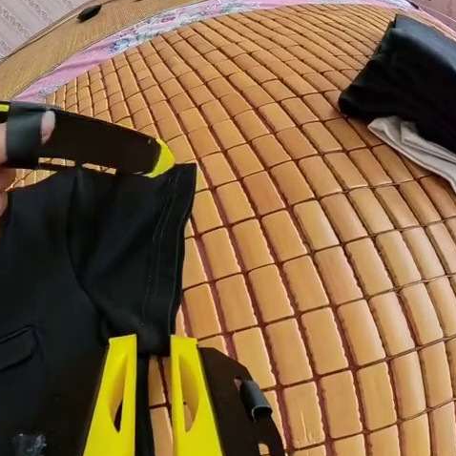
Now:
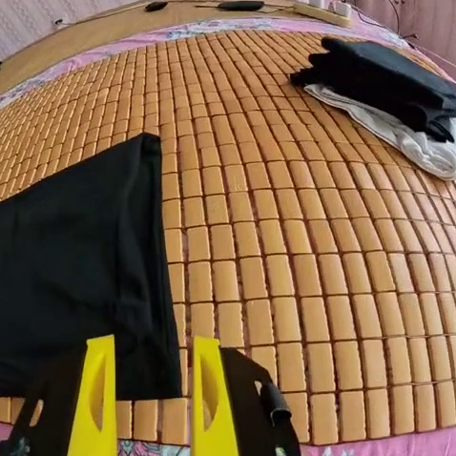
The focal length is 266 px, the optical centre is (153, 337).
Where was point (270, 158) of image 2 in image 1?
[360, 356]
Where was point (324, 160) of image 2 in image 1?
[440, 336]
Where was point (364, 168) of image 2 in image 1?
out of view
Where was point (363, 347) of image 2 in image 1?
out of view
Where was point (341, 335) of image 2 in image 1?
out of view
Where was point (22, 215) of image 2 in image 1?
out of view
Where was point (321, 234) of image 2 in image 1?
out of view
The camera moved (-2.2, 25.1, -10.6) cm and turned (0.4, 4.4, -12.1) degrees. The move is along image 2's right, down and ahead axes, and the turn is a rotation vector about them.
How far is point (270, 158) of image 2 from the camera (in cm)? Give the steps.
Match in image 1: (360, 356)
Lens distortion: too large to triangulate
Estimated depth: about 25.7 cm
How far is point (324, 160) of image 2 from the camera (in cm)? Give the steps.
Match in image 1: (440, 336)
Lens distortion: too large to triangulate
Estimated depth: about 23.8 cm
